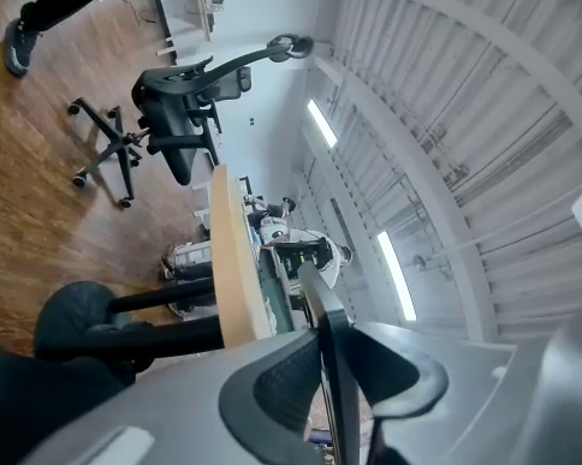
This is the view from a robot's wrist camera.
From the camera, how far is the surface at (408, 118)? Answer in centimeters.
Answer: 190.6
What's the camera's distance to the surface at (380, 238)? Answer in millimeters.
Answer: 2212
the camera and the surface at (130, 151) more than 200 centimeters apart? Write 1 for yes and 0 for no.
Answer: 0
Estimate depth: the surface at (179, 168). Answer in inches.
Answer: 30.4
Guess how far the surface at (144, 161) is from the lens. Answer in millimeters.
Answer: 1174
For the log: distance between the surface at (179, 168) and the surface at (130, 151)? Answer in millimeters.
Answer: 521
